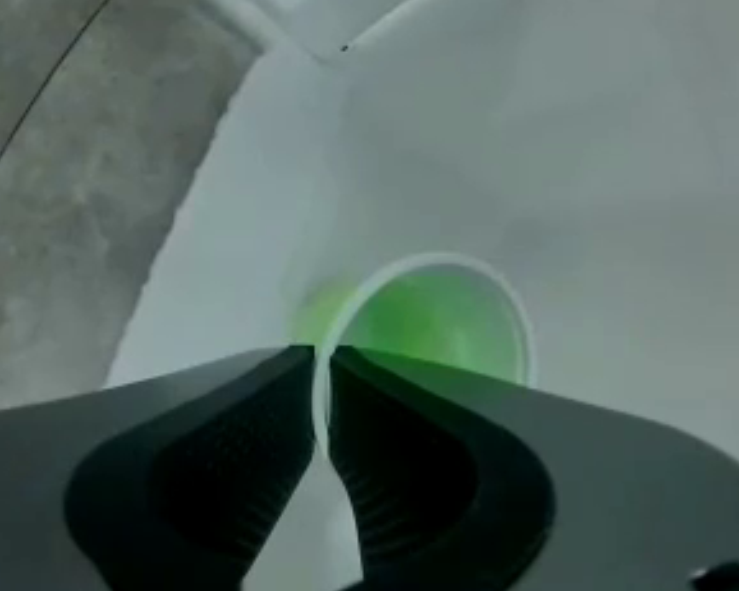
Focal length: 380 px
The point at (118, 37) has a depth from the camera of 0.173 meters.
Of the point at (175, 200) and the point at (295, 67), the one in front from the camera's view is the point at (295, 67).
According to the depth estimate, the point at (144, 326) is 0.215 meters from the camera.
